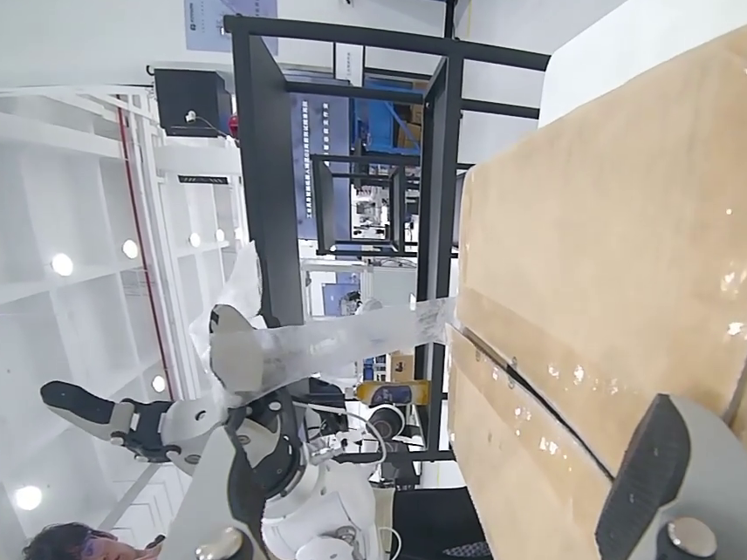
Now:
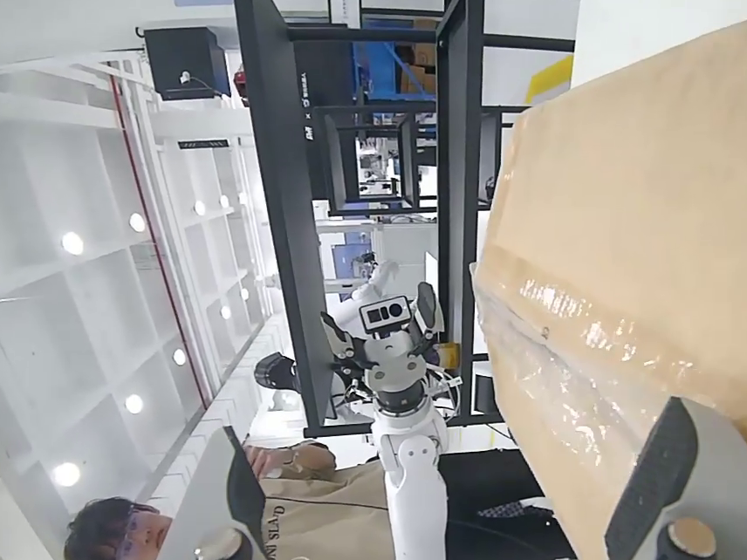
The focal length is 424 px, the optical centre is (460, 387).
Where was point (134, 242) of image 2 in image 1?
[125, 268]
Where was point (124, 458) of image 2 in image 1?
[90, 484]
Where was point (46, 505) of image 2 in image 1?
[3, 529]
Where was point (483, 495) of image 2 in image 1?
[447, 534]
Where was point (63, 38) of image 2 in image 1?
[75, 69]
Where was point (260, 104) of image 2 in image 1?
[250, 146]
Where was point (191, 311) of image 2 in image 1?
[175, 339]
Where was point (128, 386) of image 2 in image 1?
hidden
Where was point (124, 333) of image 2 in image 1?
[103, 357]
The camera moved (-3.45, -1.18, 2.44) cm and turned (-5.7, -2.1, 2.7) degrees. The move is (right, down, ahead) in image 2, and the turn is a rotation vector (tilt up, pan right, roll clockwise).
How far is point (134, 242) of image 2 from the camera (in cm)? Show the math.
Match in image 1: (125, 268)
Lens distortion: too large to triangulate
Depth ~ 440.5 cm
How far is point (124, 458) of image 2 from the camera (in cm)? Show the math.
Match in image 1: (90, 484)
Lens distortion: too large to triangulate
Depth ~ 431.2 cm
